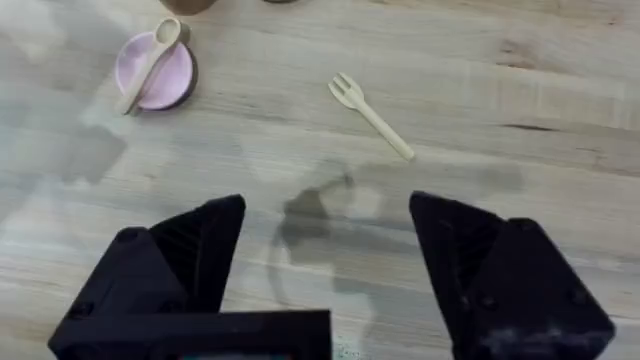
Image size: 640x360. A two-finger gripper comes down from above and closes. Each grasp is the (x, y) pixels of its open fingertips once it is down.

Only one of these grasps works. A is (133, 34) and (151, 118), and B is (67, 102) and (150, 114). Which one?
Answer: A

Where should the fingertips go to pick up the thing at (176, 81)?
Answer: [[143, 31], [159, 116]]

